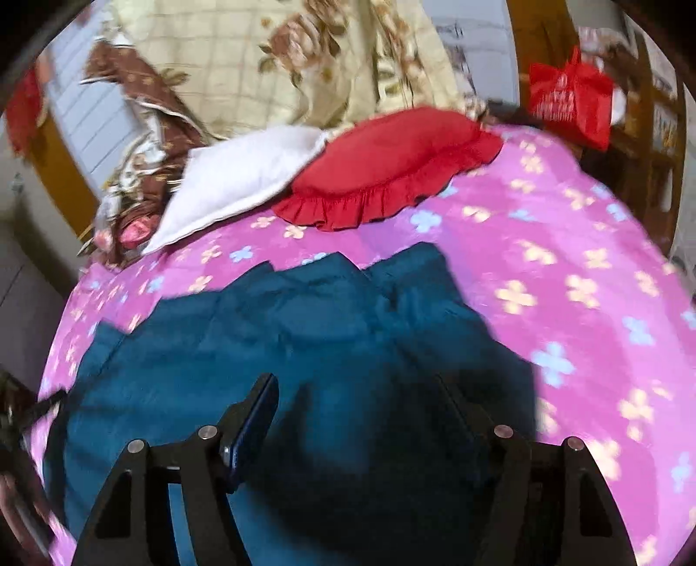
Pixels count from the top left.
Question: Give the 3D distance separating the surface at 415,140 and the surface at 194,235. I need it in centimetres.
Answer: Best guess: 45.4 cm.

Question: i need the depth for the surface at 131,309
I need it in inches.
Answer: I'd say 15.2 in.

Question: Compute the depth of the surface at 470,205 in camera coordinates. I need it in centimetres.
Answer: It's roughly 30.8 cm from the lens.

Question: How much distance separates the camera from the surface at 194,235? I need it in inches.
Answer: Its depth is about 18.6 in.

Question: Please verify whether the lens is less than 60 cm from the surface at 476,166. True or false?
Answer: true

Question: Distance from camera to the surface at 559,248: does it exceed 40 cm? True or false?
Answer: false

